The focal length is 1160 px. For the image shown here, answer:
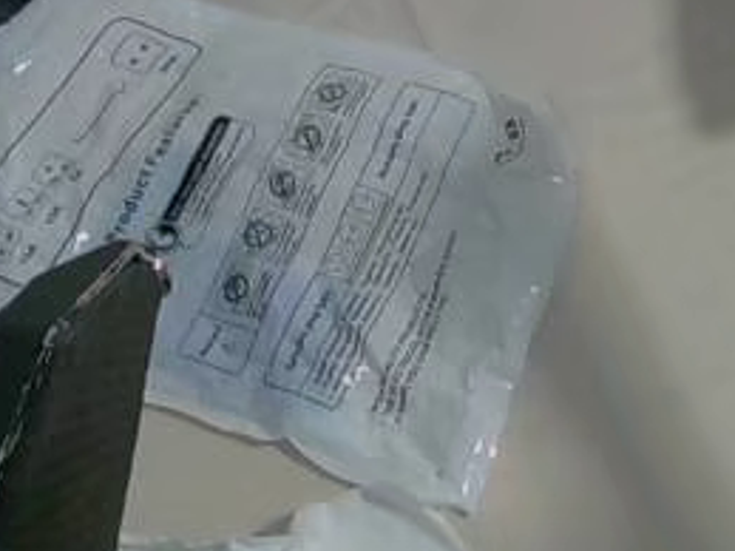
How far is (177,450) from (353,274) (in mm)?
94

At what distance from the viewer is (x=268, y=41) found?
0.537 m

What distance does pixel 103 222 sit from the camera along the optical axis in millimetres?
503

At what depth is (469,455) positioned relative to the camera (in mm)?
430

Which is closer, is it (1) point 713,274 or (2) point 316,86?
(1) point 713,274

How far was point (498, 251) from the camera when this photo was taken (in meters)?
0.458

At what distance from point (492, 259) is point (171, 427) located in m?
0.138

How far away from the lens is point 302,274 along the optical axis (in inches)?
18.61

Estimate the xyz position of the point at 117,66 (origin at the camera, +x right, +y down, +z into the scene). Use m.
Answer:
(-0.116, -0.097, 0.545)

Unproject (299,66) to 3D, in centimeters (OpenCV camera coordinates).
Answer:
(-3.0, -9.5, 52.7)

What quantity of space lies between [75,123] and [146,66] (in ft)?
0.137

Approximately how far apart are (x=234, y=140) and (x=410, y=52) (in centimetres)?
8.7

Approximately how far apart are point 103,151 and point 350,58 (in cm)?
11.7

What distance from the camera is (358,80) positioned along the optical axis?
516 mm

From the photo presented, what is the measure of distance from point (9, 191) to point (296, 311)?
5.77 inches

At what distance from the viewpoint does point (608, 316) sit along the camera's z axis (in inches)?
17.50

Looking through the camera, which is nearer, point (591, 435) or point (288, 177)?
point (591, 435)

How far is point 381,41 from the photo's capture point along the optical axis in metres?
0.524

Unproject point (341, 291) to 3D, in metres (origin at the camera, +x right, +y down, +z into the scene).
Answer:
(-0.010, 0.005, 0.466)

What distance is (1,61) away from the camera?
55.5 cm
